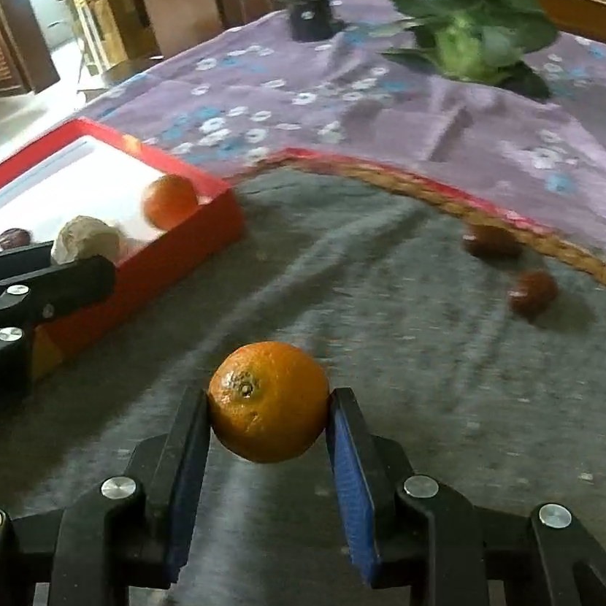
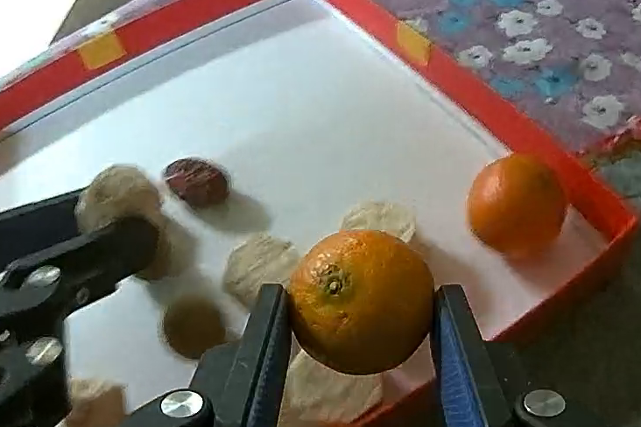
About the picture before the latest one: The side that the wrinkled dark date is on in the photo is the right.
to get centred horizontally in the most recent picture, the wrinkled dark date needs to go right.
